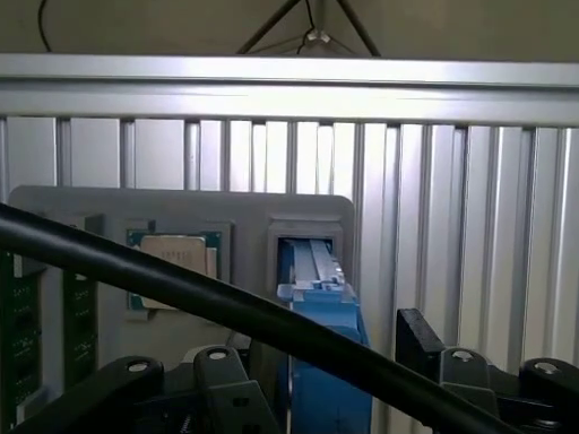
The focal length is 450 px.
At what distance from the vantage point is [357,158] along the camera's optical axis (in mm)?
266

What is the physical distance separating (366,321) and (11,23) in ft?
4.055

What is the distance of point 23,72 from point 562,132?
1.071 feet

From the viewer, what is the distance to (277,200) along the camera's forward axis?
10.36 inches

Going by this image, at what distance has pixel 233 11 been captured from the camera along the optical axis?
3.535 ft

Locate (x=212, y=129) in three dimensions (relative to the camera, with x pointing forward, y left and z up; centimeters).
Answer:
(26.7, 4.6, 5.3)

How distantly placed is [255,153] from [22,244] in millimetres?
204

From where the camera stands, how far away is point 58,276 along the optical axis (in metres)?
0.271

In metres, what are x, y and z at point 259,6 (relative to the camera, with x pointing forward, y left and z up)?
(1.075, 0.074, 0.519)

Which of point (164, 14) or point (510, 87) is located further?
point (164, 14)

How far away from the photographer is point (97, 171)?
270 millimetres

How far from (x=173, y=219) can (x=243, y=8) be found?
966mm

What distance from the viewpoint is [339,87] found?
26.3cm

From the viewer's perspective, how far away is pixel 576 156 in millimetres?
262

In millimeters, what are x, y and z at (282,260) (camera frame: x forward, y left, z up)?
(245, 4, -24)

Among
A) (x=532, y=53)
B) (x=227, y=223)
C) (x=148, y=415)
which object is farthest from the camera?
(x=532, y=53)

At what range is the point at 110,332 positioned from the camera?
10.83 inches

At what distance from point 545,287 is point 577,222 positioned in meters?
0.044

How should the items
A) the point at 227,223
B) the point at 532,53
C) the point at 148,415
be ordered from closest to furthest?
1. the point at 148,415
2. the point at 227,223
3. the point at 532,53

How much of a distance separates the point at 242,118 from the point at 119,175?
3.24 inches

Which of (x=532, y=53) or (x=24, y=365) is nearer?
(x=24, y=365)

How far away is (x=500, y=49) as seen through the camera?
42.14 inches
